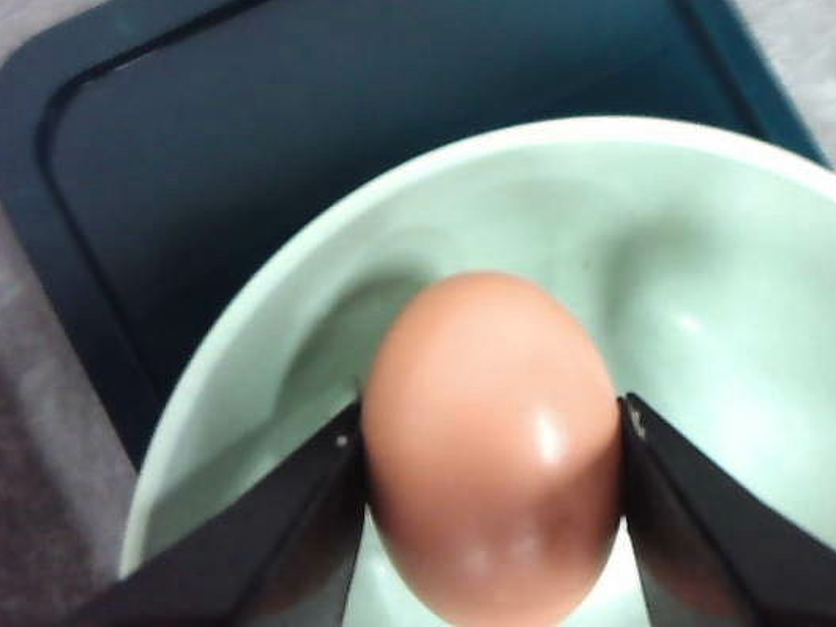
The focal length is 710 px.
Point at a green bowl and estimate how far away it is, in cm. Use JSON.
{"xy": [750, 294], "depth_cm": 13.6}
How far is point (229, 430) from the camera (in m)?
0.11
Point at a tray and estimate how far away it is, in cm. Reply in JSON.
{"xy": [174, 128], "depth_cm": 15.5}
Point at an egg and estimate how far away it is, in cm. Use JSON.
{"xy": [492, 422], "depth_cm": 10.3}
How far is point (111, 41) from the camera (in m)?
0.15
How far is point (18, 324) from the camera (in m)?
0.15
